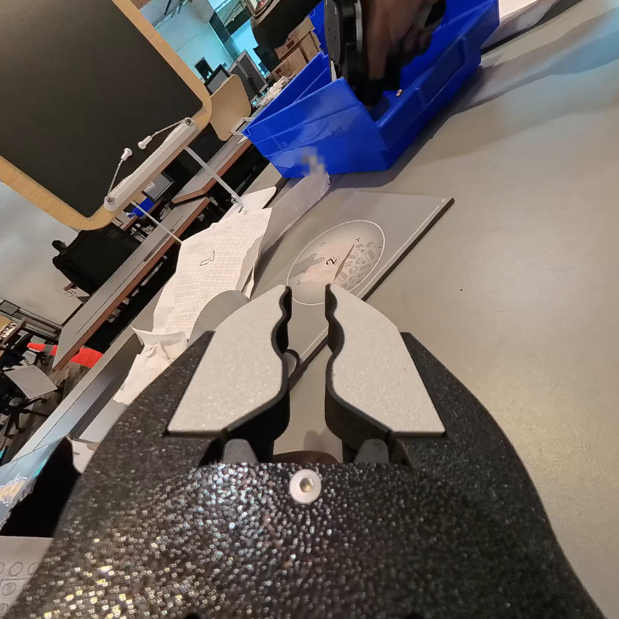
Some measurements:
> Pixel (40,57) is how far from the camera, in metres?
Its depth is about 0.379 metres.
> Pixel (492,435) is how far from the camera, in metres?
Its depth is about 0.062 metres.
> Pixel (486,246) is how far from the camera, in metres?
Its depth is about 0.173 metres.
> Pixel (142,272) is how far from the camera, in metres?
Its depth is about 1.430 metres.
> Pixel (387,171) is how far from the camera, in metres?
Its depth is about 0.301 metres.
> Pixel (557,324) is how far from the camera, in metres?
Its depth is about 0.126 metres.
